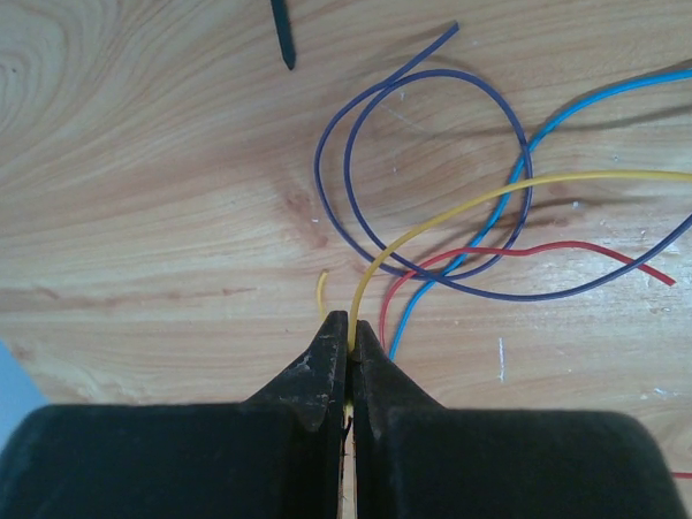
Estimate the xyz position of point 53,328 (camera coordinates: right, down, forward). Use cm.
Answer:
(-20.5, 4.9, 31.3)

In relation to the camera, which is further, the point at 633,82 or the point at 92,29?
the point at 92,29

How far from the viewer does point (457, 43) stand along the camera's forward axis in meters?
0.128

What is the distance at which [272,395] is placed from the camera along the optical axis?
8.2 cm

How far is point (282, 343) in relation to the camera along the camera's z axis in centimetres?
22.3

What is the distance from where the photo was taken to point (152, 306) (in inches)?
9.92

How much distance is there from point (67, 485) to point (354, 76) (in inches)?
5.40

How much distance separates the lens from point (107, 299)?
267 millimetres

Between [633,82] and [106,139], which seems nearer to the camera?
[633,82]

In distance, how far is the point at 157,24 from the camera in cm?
16.3

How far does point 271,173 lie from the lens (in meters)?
0.175

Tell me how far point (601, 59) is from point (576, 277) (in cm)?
6.7

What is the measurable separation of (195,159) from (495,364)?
0.148 metres

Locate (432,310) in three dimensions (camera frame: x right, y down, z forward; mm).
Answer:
(34, 20, 177)

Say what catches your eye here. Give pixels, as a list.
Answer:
- yellow wire (516,185)

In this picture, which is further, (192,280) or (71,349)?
(71,349)

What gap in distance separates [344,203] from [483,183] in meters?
0.051

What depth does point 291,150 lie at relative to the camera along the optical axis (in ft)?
0.546
